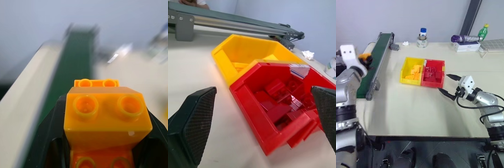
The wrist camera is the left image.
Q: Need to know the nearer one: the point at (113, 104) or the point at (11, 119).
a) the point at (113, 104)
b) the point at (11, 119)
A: a) the point at (113, 104)
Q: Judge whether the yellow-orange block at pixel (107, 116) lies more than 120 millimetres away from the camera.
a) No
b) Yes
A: a) No
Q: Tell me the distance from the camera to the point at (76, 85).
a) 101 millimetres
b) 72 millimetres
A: a) 101 millimetres
